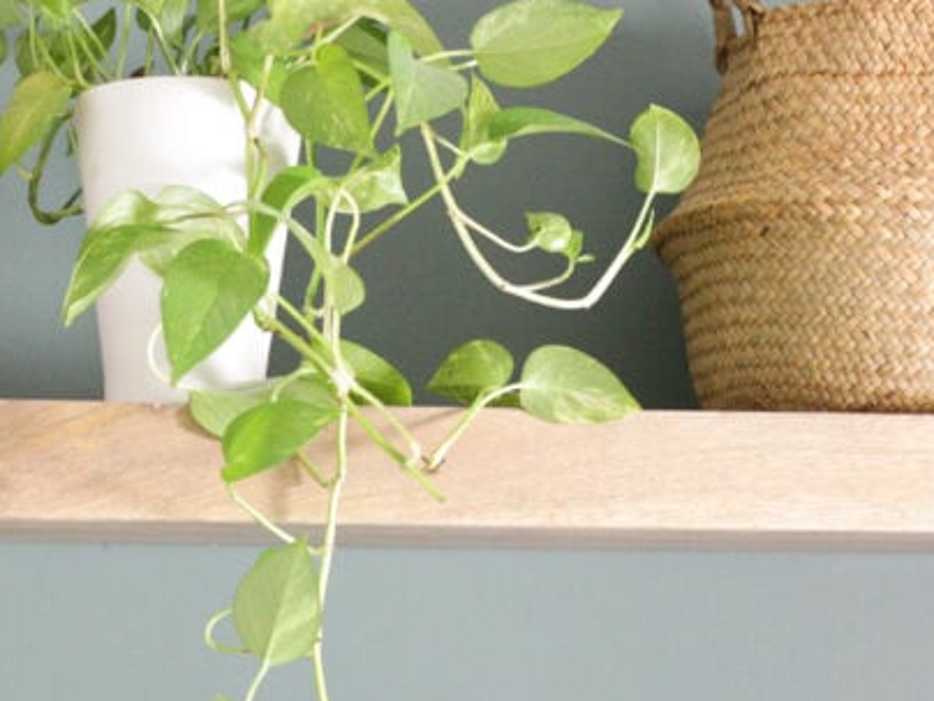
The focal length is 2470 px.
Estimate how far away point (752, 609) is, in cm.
167.5
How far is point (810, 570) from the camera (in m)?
1.676
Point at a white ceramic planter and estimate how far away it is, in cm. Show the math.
Position in the image: (146, 163)
Endpoints: (167, 401), (172, 79)
Size in the image = sqrt((172 - 167)^2 + (401 - 79)^2) = 322 px
Real size ≈ 18.4 cm
Depth = focal length * real size / size in the image = 2470 * 18.4 / 322 = 141.1 cm
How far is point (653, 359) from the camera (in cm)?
167.0
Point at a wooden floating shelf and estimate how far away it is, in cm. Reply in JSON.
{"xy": [176, 473], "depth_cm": 135.6}
